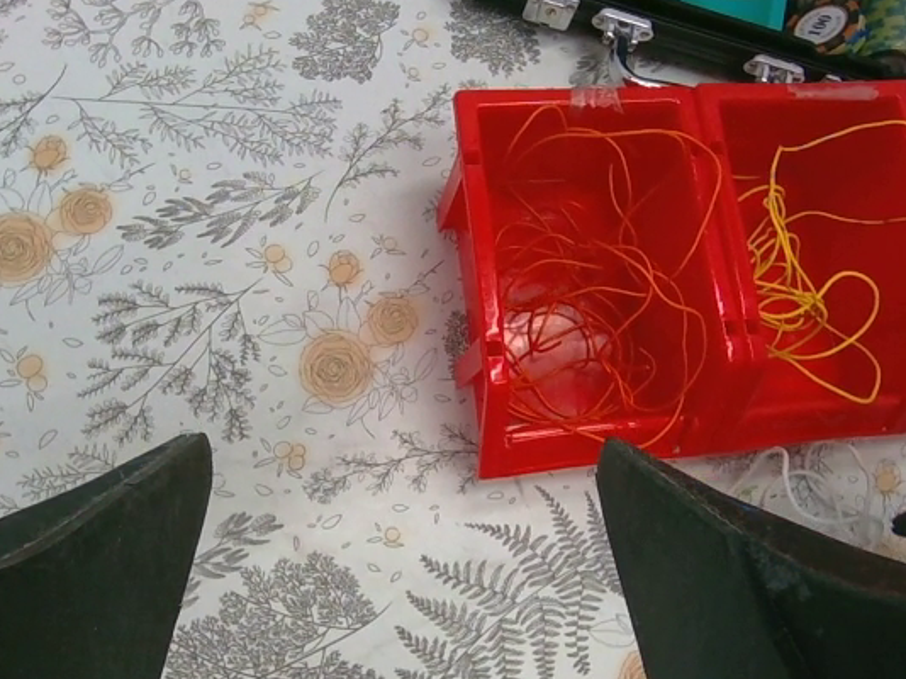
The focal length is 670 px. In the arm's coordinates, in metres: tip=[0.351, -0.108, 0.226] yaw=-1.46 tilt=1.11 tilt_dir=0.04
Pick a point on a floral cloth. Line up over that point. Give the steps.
Floral cloth: at (162, 173)
Where the gripper would land: (359, 495)
Error right in the picture ≈ -0.113 m
Error up in the picture ≈ 0.174 m
Picture right, in the arm's axes = (cos(yaw), sin(yaw)) = (cos(-1.46), sin(-1.46)) = (0.111, -0.994)
Picture up, in the arm's axes = (-sin(yaw), cos(yaw)) = (0.994, 0.111)
Move = error right · picture right + error up · picture up = -0.113 · (0.111, -0.994) + 0.174 · (0.994, 0.111) = (0.160, 0.132) m
Target = tip + move = (0.351, -0.108) + (0.160, 0.132) = (0.511, 0.024) m
Distance to move = √(0.160² + 0.132²) = 0.207 m
Already lined up (within 0.02 m)? 0.207 ≥ 0.02, so no
